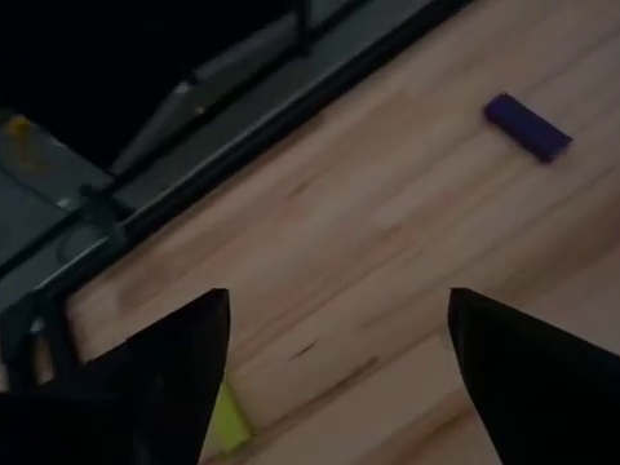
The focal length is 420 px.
1. Need to know how long the purple block near 532,131 is before moving on.
1. 7 cm
2. 11 cm
1
2. Could you tell me whether the purple block near 532,131 would fit into a gap 4 cm wide?
1. No
2. Yes
2
3. What depth would a depth sensor at the camera report for the purple block near 532,131?
1. 35 cm
2. 18 cm
1
